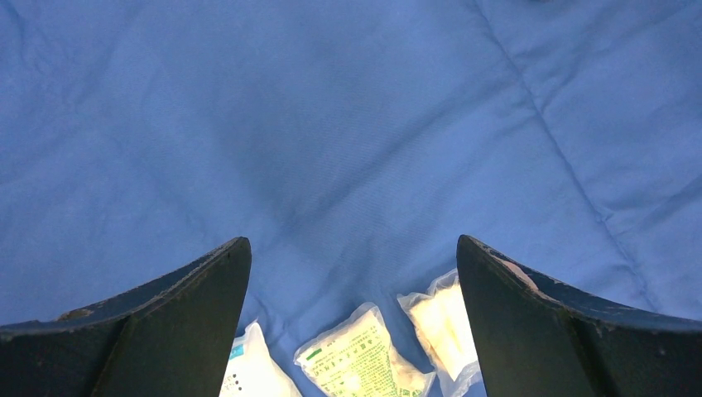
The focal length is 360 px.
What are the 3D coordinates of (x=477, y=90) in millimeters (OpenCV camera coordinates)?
(107, -96, 315)

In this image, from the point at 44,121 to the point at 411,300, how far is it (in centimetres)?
33.4

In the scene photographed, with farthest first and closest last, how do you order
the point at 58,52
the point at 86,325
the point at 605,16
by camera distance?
the point at 605,16 > the point at 58,52 > the point at 86,325

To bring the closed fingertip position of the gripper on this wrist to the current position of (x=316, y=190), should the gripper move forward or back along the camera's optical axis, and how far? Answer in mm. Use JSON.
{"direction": "forward", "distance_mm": 160}

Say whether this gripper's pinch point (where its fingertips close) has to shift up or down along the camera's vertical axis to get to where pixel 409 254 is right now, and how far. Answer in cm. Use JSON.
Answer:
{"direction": "down", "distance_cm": 3.1}

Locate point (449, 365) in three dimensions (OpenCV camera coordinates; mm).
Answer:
(81, 146, 313)

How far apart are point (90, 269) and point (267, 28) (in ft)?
0.814

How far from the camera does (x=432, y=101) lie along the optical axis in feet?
1.025

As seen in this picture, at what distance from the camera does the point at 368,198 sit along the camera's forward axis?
31.5 cm

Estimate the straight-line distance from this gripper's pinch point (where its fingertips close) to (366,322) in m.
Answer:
0.175

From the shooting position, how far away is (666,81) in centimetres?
33.5

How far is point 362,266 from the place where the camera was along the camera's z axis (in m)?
0.320

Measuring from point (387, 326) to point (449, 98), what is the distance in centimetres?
21.1

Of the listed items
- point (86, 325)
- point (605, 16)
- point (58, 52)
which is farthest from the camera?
point (605, 16)

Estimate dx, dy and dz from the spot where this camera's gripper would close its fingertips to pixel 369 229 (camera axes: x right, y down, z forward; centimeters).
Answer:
(1.3, 0.8, 16.8)

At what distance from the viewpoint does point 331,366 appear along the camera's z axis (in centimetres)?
30.6

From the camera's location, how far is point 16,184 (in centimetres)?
28.3

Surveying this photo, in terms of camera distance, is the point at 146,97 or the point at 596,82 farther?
the point at 596,82

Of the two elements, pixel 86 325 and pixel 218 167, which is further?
pixel 218 167

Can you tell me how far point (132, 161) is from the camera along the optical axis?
0.953 feet

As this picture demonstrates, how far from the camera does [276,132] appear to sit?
0.301m

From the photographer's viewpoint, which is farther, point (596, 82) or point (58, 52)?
point (596, 82)

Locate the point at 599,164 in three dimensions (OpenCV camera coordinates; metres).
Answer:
(0.230, -0.033, 0.335)

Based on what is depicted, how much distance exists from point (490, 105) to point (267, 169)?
20.4cm

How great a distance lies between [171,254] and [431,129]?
0.813 feet

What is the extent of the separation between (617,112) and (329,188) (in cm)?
27.8

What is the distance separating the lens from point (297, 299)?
0.317 m
